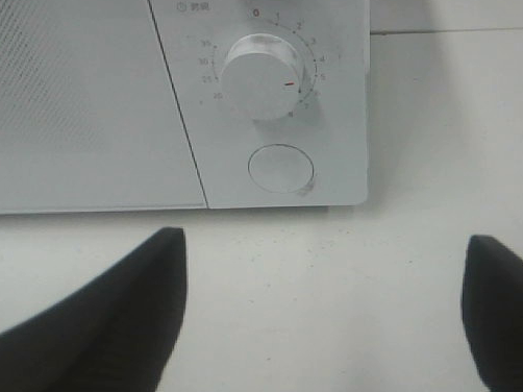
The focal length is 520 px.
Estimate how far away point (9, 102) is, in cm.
25.9
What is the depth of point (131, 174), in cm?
28.8
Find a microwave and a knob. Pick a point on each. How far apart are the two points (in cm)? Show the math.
Microwave: at (182, 41), depth ~ 23.7 cm
Knob: at (262, 77), depth ~ 23.0 cm
Difference in the image plane ~ 4.1 cm
Depth difference = 23.7 - 23.0 = 0.7 cm
Straight-line distance = sqrt(difference in the image plane**2 + depth difference**2) = sqrt(4.1**2 + 0.7**2) = 4.2 cm
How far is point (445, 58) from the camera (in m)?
0.450
